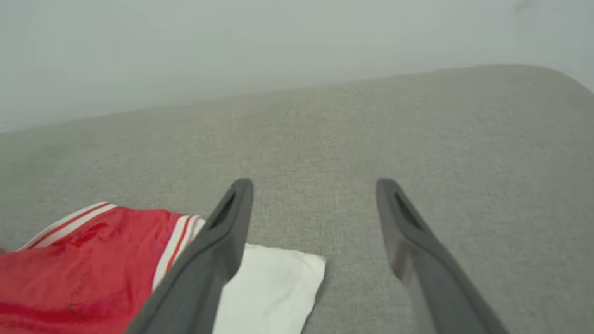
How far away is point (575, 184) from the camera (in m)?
0.236

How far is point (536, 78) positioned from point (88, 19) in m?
0.717

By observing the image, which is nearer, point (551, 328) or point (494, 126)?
point (551, 328)

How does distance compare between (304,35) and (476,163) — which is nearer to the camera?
(476,163)

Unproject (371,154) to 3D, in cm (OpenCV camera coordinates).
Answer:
(7.3, -1.3, 30.2)

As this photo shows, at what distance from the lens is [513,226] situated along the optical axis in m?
0.219

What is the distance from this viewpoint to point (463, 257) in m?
0.210

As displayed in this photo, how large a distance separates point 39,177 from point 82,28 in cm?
33.6

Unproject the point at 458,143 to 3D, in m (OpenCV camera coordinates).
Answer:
(0.158, -0.023, 0.295)

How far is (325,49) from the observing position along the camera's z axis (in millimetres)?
569

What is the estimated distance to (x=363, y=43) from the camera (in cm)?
56.0

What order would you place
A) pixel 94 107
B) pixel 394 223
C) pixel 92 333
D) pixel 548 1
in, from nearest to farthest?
1. pixel 394 223
2. pixel 92 333
3. pixel 548 1
4. pixel 94 107

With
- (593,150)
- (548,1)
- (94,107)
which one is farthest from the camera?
(94,107)

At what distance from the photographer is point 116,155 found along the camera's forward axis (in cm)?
38.2

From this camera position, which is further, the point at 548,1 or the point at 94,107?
the point at 94,107

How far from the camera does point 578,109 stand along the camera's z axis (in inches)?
12.27

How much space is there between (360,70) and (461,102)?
27.9 centimetres

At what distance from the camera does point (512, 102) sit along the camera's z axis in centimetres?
33.3

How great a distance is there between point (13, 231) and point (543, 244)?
0.474 meters

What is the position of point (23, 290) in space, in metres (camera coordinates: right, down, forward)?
(-0.206, 0.093, 0.229)

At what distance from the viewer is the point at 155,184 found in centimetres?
32.3

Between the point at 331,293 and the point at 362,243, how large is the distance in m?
0.045

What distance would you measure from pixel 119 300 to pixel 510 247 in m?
0.282
